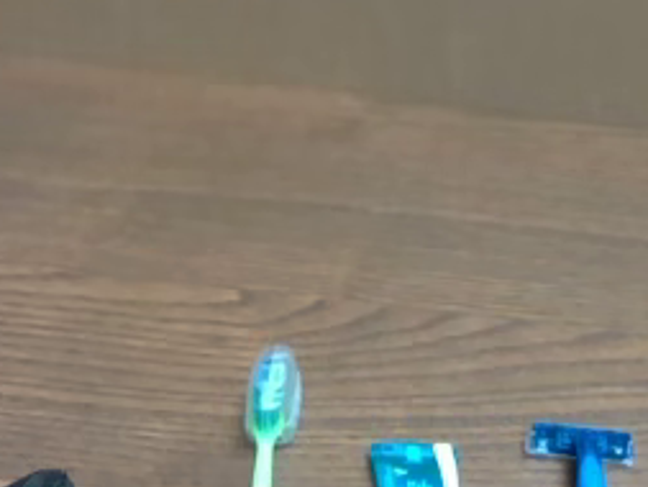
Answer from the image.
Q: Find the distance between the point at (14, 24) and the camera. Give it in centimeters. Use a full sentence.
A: In this image, the depth of the point at (14, 24) is roughly 62.9 cm.
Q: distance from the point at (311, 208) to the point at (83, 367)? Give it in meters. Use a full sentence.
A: The vector from the point at (311, 208) to the point at (83, 367) has a length of 0.158 m.
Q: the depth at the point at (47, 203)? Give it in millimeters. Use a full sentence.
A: The range from the camera to the point at (47, 203) is 472 mm.
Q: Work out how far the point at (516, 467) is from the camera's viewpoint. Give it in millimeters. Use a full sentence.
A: In camera coordinates, the point at (516, 467) has a depth of 317 mm.
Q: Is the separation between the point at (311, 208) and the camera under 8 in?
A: No.
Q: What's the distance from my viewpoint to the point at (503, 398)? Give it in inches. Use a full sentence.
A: The camera sees the point at (503, 398) at a depth of 13.8 in.
